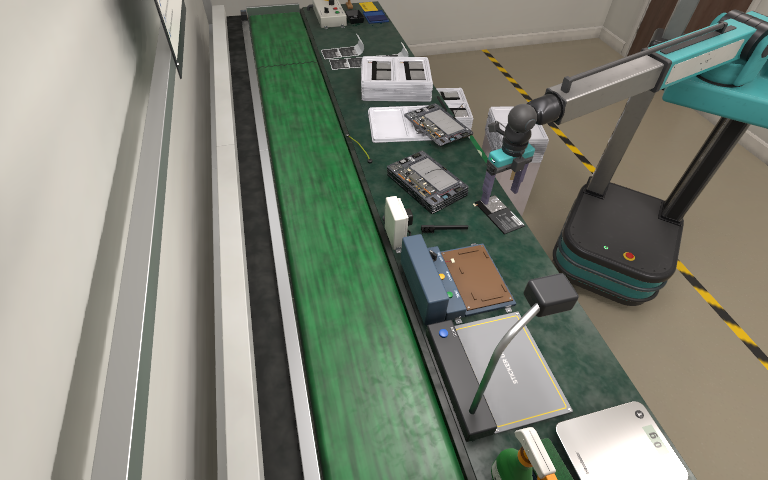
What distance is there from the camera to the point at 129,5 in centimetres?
114.6

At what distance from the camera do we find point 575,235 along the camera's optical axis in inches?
79.78

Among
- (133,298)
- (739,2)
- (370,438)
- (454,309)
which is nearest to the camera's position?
(133,298)

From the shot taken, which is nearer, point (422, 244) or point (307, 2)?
point (422, 244)

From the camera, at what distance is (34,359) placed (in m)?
0.50

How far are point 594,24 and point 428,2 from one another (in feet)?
5.30

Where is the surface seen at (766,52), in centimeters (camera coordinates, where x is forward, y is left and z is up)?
(135.2, -115.3, 56.5)

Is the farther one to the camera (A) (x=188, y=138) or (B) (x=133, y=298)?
(A) (x=188, y=138)

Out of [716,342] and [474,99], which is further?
[474,99]

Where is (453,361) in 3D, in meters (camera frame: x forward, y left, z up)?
(1.025, -0.159, -0.278)

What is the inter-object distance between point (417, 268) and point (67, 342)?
743 mm

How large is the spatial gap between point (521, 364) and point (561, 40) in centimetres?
380.3

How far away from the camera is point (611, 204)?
2171 millimetres

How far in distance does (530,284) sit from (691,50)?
98.8cm

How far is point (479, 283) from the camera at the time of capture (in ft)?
3.97

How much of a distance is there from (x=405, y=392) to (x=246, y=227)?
0.69 m

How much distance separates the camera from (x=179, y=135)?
1.46 meters

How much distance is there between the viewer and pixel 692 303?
2120mm

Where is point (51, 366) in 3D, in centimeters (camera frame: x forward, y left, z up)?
(52.7, 39.1, -14.9)

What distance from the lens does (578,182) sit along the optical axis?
106.18 inches

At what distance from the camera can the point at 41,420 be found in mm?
491

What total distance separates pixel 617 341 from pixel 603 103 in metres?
1.18

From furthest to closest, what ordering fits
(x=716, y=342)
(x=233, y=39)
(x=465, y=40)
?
(x=465, y=40) → (x=233, y=39) → (x=716, y=342)
